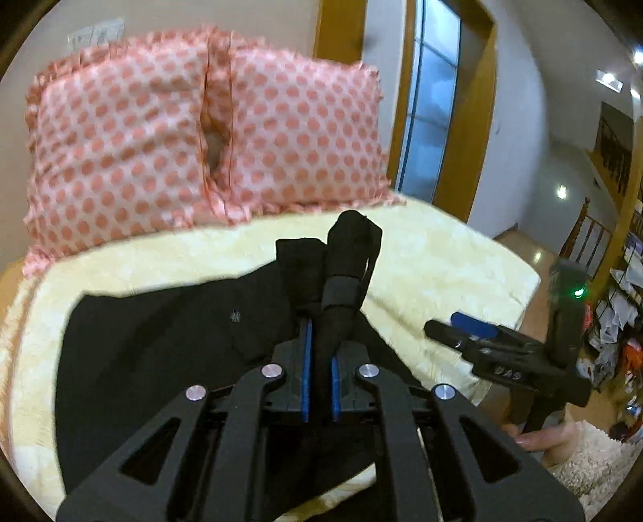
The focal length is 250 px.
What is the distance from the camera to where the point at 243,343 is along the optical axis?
0.182 m

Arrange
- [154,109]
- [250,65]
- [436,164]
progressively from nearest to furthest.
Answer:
[154,109], [250,65], [436,164]

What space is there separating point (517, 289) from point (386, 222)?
1.023 ft

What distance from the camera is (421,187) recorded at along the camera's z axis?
1.476 meters

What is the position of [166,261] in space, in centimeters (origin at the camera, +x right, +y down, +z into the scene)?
(-22.7, -0.2, 31.4)

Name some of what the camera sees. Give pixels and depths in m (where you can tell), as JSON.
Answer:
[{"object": "black pants", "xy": [161, 341]}, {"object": "yellow patterned bedspread", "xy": [442, 257], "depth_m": 0.418}]

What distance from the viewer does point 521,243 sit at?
2.420 meters

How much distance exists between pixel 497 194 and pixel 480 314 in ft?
6.384

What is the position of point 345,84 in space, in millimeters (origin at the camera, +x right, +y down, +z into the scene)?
(53, -397, 445)

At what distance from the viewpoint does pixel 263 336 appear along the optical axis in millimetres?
193

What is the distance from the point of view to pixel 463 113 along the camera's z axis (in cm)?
117.4

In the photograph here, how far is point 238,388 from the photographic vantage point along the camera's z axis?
6.5cm

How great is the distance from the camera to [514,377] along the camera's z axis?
0.381ft

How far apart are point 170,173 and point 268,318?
0.329m

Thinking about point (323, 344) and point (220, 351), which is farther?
point (220, 351)

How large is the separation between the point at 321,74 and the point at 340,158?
7.91 inches

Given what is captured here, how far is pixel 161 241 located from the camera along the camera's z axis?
356mm

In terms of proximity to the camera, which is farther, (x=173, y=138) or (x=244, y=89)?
(x=244, y=89)
